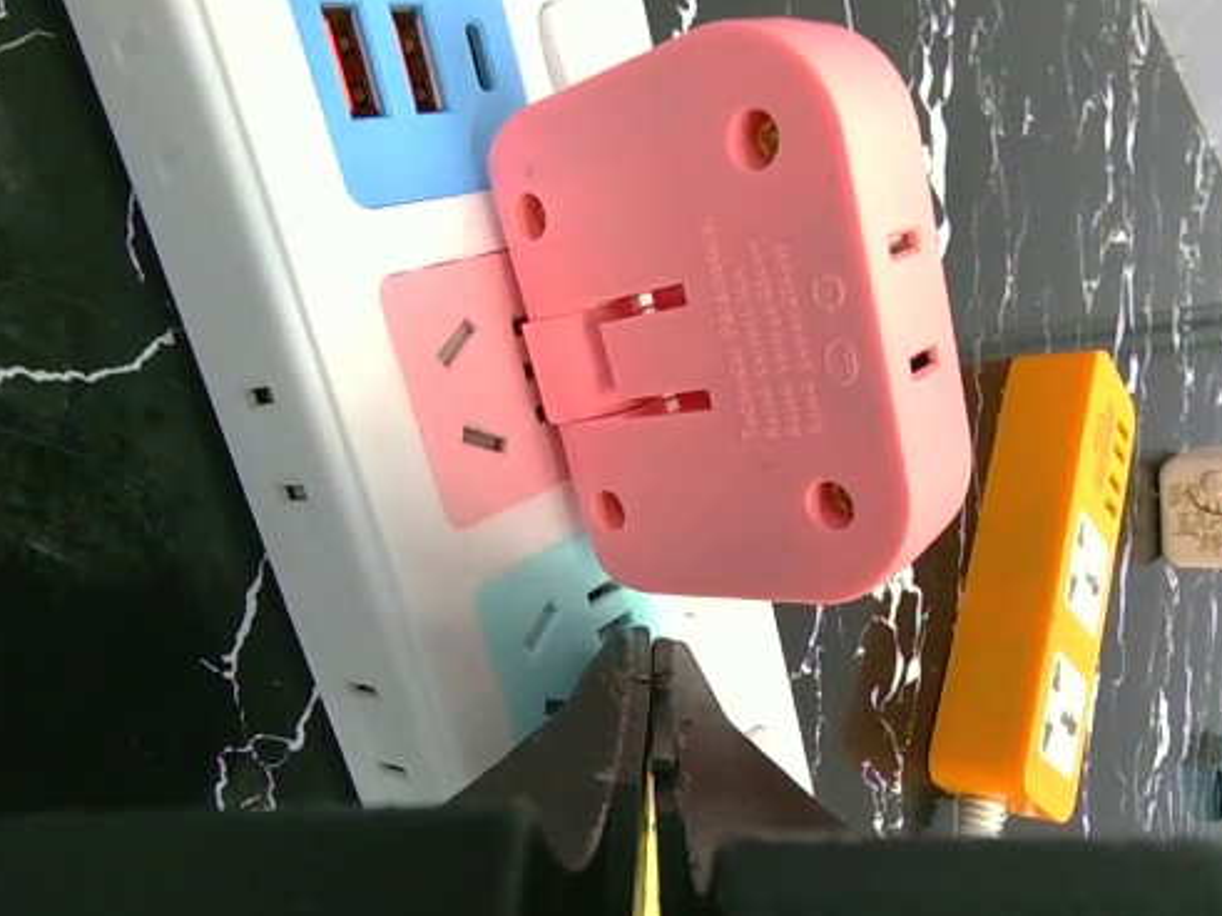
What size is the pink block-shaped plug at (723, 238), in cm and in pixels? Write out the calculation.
Real size ≈ 6.8 cm
Edge pixels: (680, 38), (801, 600)
Apparent size = √((801 - 680)² + (600 - 38)²) = 575 px
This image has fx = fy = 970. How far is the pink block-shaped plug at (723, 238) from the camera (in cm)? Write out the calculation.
Distance = focal length · real size / apparent size = 970 · 6.8 / 575 = 11.5 cm
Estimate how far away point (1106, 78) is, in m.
0.431
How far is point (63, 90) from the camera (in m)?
0.119
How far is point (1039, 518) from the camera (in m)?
0.314
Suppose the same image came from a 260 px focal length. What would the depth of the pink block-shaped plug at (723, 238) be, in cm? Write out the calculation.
Distance = focal length · real size / apparent size = 260 · 6.8 / 575 = 3.1 cm
